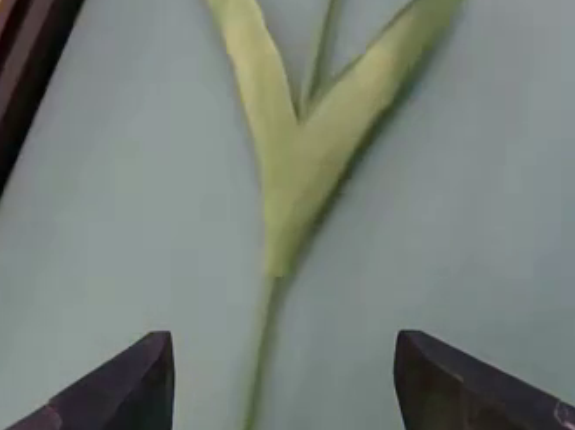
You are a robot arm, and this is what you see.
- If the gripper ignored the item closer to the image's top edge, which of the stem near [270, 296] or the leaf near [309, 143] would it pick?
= the stem
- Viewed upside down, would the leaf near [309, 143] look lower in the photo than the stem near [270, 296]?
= yes
